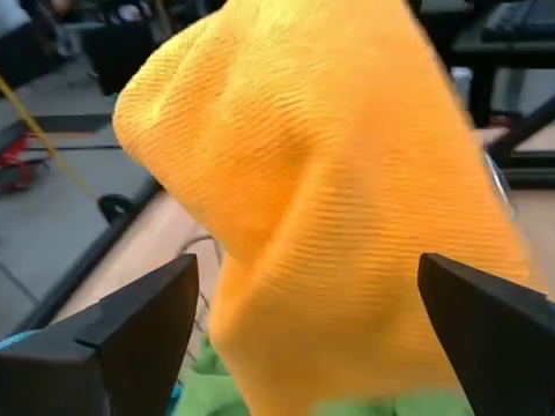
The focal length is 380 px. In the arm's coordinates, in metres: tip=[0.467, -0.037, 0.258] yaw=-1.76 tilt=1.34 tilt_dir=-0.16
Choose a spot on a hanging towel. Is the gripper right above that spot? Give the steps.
Hanging towel: pixel (328, 198)
Where the gripper would land: (317, 334)
Offset right in the image ≈ 0.009 m
Offset up in the image ≈ 0.020 m
Image right, in the arm's axes = (cos(yaw), sin(yaw)) = (cos(-1.76), sin(-1.76)) = (-0.188, -0.982)
Image up, in the arm's axes = (-sin(yaw), cos(yaw)) = (0.982, -0.188)
Move = offset right · image right + offset up · image up = 0.009 · (-0.188, -0.982) + 0.020 · (0.982, -0.188) = (0.018, -0.013) m
New position = tip + move = (0.467, -0.037) + (0.018, -0.013) = (0.485, -0.050) m
Length of the move = √(0.018² + (-0.013)²) = 0.022 m
Lined up (within 0.02 m)? 0.022 ≥ 0.02, so no
